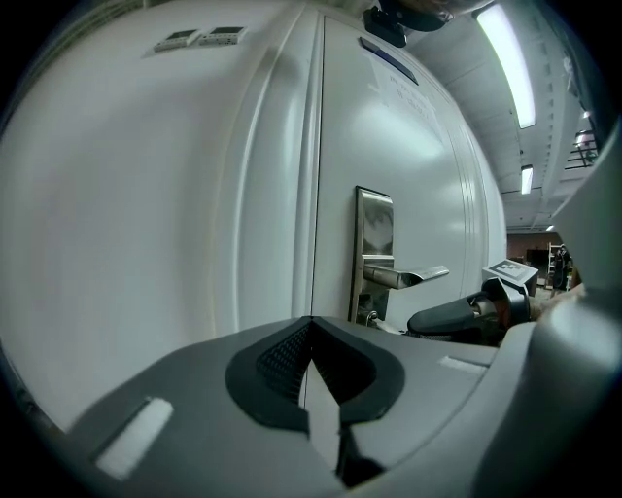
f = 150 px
| 3D distance between the surface at (221, 133) and the door near (413, 209) | 33 cm |
| the door near (413, 209) to the surface at (359, 230) depth separation | 5 cm |
| line length the surface at (361, 257) to the surface at (316, 306) | 9 cm |
| lens-to-surface at (296, 132) distance | 15 cm |
| the surface at (299, 300) vs the surface at (361, 257) farther | The surface at (361, 257) |
